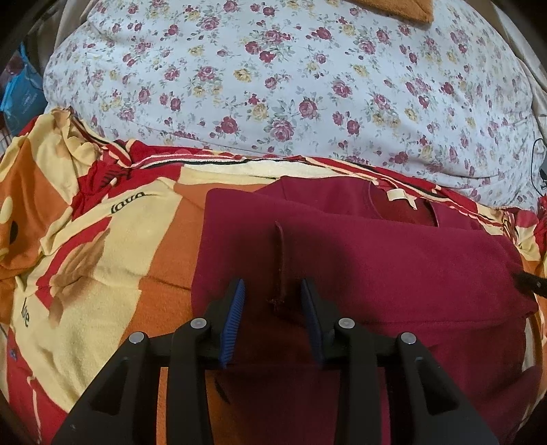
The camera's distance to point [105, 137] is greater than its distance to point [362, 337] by 20.1 centimetres.
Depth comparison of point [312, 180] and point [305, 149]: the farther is point [305, 149].
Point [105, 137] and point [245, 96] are 27.3 centimetres apart.
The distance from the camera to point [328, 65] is 23.0 centimetres.
